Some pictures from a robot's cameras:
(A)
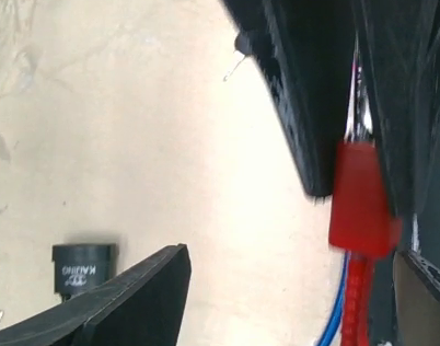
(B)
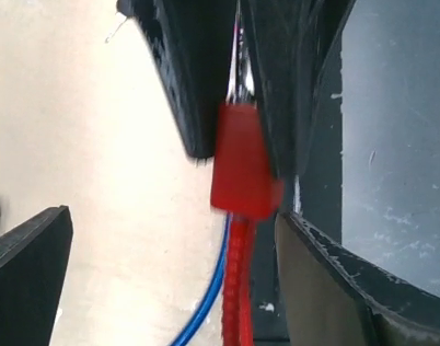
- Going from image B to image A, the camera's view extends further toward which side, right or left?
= left
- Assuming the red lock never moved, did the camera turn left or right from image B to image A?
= left
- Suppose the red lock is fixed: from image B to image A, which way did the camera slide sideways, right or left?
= left
